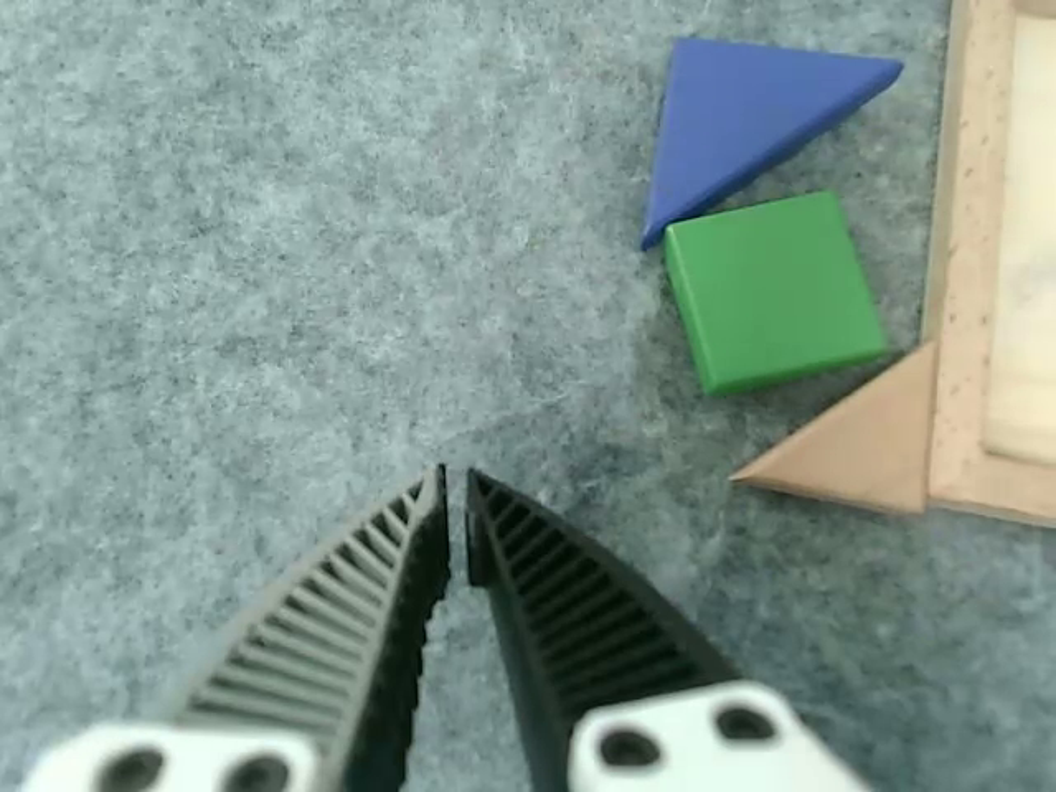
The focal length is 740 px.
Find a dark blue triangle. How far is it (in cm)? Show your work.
Location: (751, 116)
Edges: (695, 38), (777, 163)
Span in pixels = sqrt((777 - 695)^2 + (163 - 38)^2) = 149 px
Real span: about 3.3 cm
Depth = focal length * real span / span in pixels = 740 * 3.3 / 149 = 16.4 cm
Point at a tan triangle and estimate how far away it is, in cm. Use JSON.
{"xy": [858, 451], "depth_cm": 13.9}
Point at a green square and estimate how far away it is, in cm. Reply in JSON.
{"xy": [774, 292], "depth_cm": 14.6}
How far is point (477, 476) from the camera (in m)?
0.128
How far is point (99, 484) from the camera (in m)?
0.153
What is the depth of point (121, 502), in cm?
15.2
